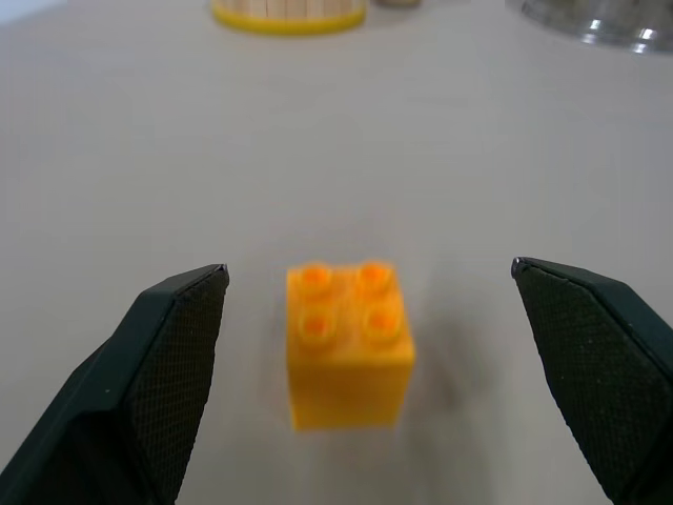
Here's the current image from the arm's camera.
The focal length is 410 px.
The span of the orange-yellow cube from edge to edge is 3.3 centimetres.
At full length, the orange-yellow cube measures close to 4.9 centimetres.
